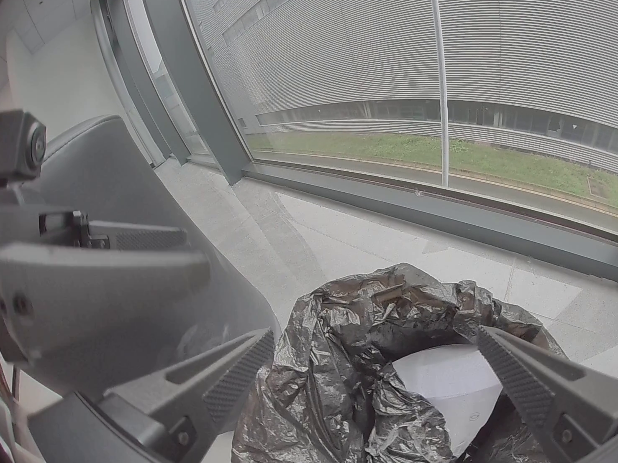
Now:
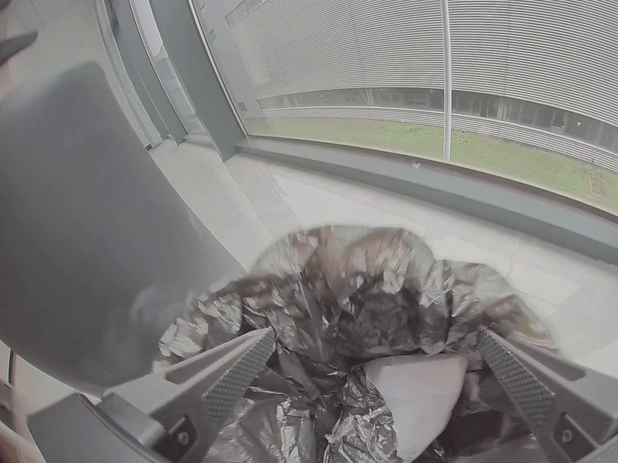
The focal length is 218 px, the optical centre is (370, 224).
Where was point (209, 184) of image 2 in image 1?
[218, 208]
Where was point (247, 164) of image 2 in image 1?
[254, 189]
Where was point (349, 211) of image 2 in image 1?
[358, 237]
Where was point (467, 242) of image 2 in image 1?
[468, 265]
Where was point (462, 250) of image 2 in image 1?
[463, 271]
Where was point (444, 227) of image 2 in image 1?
[447, 251]
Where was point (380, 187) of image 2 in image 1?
[385, 213]
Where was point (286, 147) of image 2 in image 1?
[293, 173]
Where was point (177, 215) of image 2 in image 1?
[207, 256]
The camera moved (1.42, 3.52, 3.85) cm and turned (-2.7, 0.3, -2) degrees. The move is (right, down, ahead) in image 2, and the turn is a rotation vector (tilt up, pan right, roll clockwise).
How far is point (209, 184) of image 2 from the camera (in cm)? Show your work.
Same point in image 1: (218, 208)
Lens distortion: too large to triangulate
Depth ~ 76.2 cm
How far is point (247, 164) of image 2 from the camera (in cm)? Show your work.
Same point in image 1: (254, 189)
Lens distortion: too large to triangulate
Depth ~ 79.0 cm
